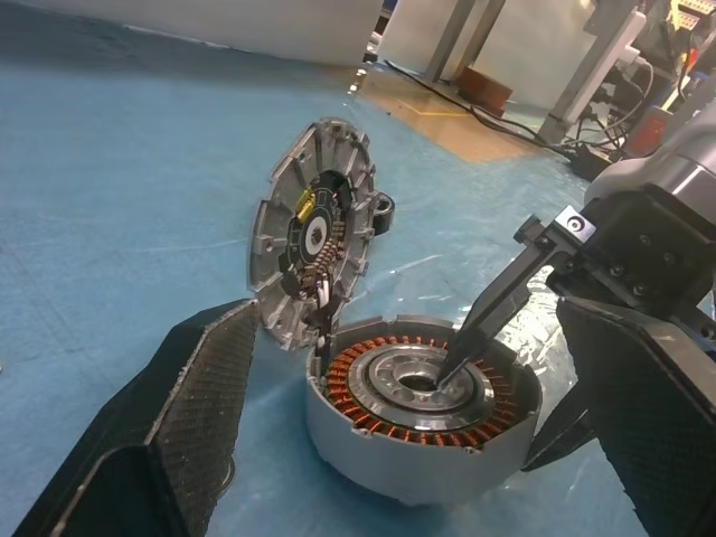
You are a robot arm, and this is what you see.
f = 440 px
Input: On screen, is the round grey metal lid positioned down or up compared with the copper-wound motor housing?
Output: Up.
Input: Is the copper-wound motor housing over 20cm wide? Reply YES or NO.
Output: NO.
